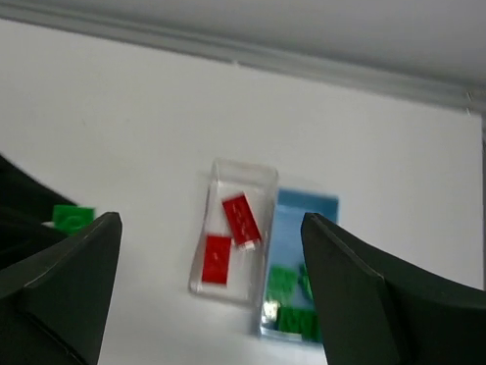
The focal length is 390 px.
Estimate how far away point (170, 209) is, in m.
0.520
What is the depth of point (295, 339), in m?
0.430
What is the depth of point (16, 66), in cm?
61.5
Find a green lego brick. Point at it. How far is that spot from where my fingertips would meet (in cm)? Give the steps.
Where the fingertips would meet: at (210, 219), depth ≈ 14.9 cm
Green lego brick: at (283, 280), depth ≈ 46.8 cm
Ahead = object depth - fingertip depth = 46.8 - 14.9 = 31.9 cm
Right of the fingertips ≈ 8.3 cm
Down from the fingertips ≈ 12.1 cm
Total distance = sqrt(ahead^2 + right^2 + down^2) = sqrt(31.9^2 + 8.3^2 + 12.1^2) = 35.1 cm
